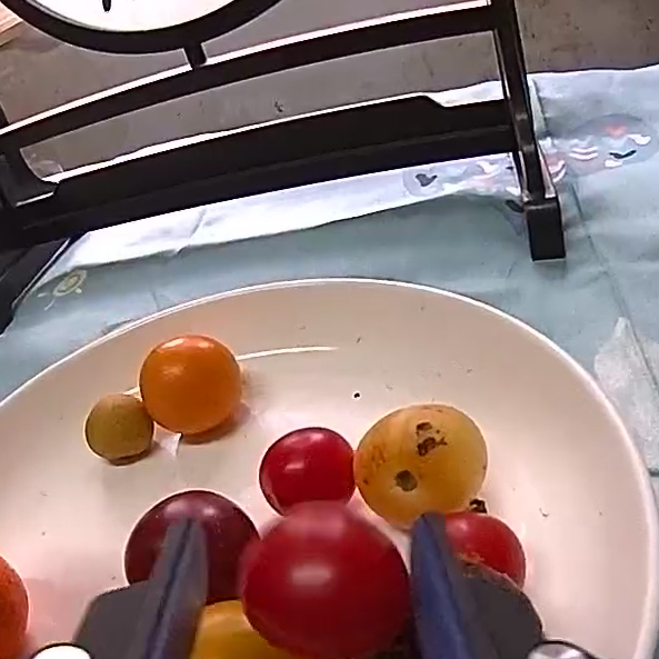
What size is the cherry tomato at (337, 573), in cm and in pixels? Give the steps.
Real size ≈ 2.6 cm
Edges: (286, 650), (371, 523)
Size in the image = sqrt((371 - 286)^2 + (650 - 523)^2) = 153 px
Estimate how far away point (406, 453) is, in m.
0.19
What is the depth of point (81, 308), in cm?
38.1
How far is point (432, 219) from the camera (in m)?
0.36
